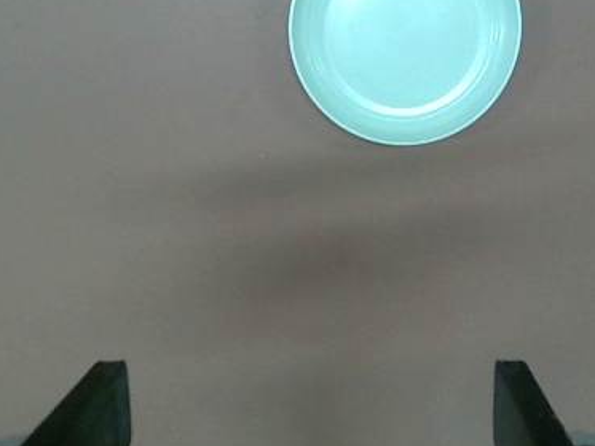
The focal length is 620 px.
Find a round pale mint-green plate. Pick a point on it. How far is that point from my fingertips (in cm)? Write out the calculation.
Where the fingertips would meet: pixel (313, 374), depth ≈ 16.4 cm
Round pale mint-green plate: pixel (405, 7), depth ≈ 53.7 cm
Forward = object depth - fingertip depth = 53.7 - 16.4 = 37.3 cm
Right of the fingertips ≈ 5.6 cm
Down from the fingertips ≈ -17.8 cm
Straight-line distance = √(forward² + right² + down²) = √(37.3² + 5.6² + (-17.8)²) = 41.7 cm
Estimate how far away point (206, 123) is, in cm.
55.9
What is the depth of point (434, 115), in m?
0.55
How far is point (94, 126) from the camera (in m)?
0.56
